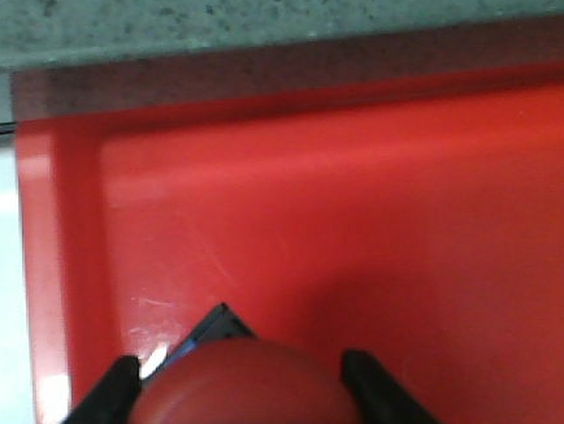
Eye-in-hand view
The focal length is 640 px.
| the red tray seen at [412, 217] depth | 26 cm |
| the spot at [243, 354] depth | 10 cm |
| the spot at [481, 181] depth | 27 cm |
| the spot at [165, 53] depth | 16 cm |
| the spot at [304, 340] depth | 25 cm |
| the spot at [73, 302] depth | 21 cm |
